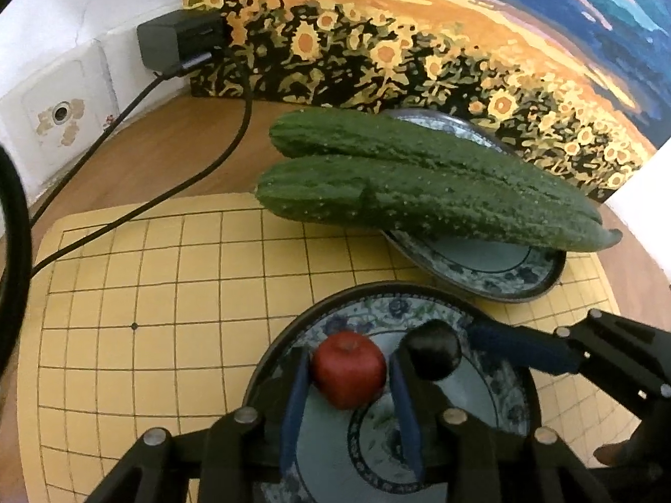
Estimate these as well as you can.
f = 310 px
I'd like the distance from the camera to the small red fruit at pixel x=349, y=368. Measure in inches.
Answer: That's 4.2 inches.
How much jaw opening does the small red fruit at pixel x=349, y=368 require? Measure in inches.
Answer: Roughly 1.1 inches.
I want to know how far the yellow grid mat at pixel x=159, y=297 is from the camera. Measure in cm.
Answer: Roughly 13.6 centimetres.
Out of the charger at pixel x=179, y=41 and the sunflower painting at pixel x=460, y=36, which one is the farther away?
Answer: The sunflower painting, I'd say.
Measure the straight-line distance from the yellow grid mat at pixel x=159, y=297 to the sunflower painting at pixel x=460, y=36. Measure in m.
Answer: I get 0.263 metres.
